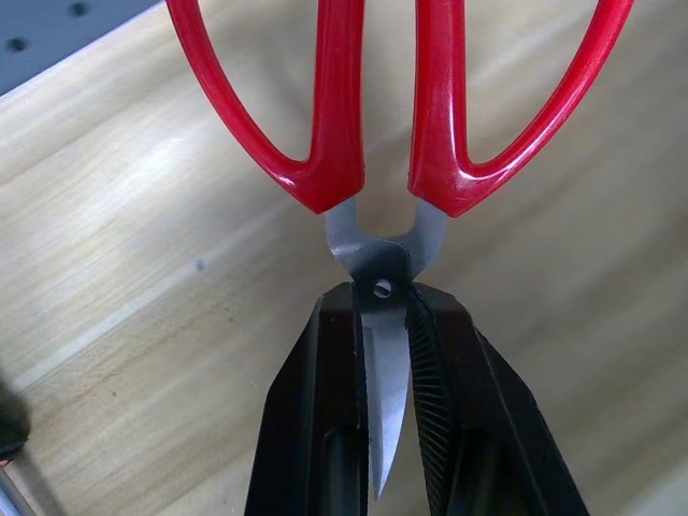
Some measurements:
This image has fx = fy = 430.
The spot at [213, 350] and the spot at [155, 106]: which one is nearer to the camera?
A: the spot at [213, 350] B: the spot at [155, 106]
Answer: A
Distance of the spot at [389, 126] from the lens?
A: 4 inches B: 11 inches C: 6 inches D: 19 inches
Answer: C
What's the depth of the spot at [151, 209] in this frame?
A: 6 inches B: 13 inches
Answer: A
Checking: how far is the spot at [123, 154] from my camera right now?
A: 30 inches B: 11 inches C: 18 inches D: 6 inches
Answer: D
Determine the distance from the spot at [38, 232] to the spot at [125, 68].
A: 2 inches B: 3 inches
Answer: B
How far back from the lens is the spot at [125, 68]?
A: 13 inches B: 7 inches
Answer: B
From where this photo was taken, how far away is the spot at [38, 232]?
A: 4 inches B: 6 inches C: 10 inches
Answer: B
